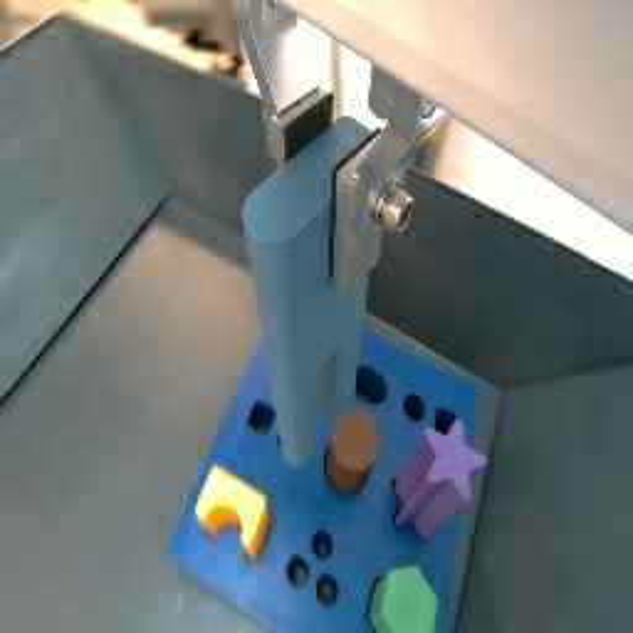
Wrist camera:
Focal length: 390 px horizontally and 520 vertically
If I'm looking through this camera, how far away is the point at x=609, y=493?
320 mm
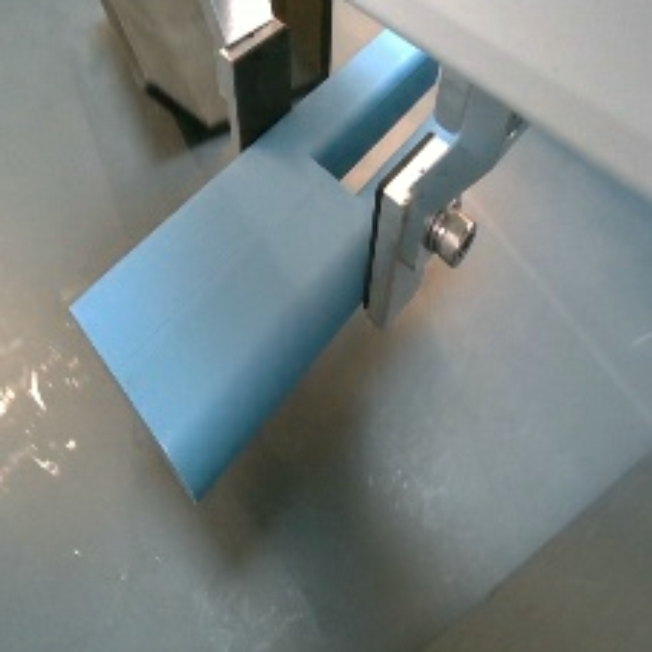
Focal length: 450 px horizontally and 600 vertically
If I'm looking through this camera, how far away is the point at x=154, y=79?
210 mm
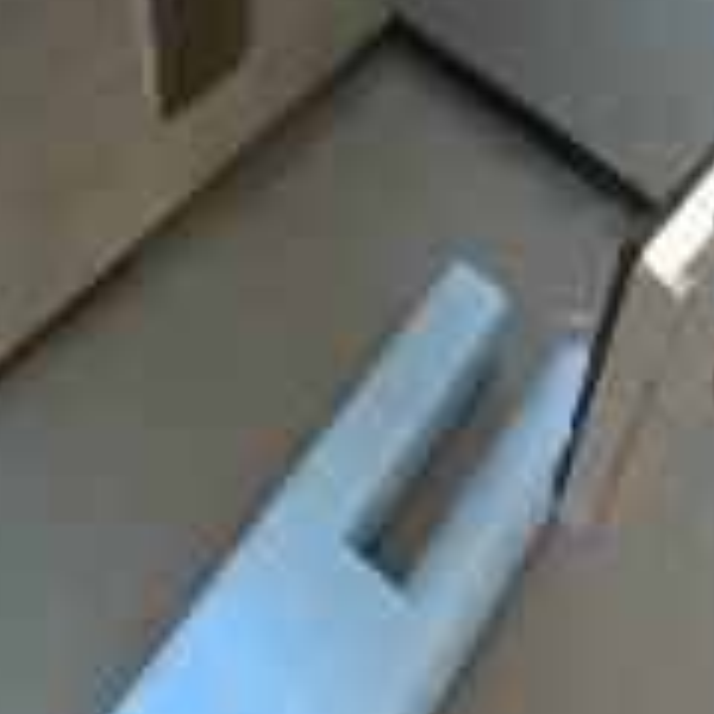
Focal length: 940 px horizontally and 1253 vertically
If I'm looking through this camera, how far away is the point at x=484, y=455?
237 mm
